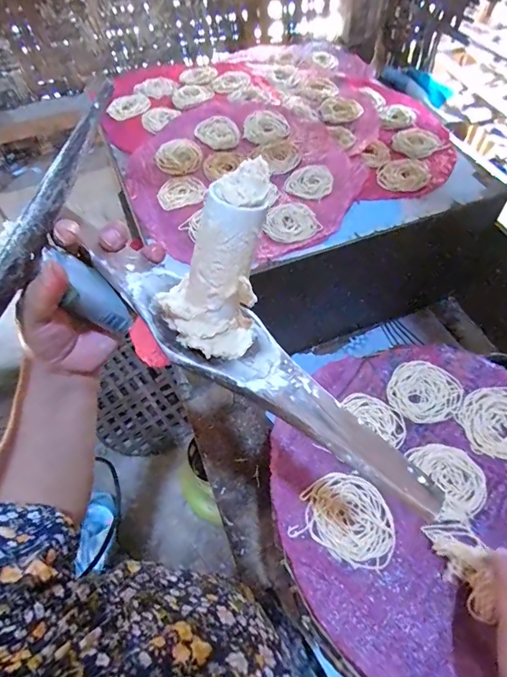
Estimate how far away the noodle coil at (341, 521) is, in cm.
38.5
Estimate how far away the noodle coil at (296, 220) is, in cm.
56.6
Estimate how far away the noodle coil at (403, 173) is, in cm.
61.9
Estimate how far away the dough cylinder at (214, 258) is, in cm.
22.6
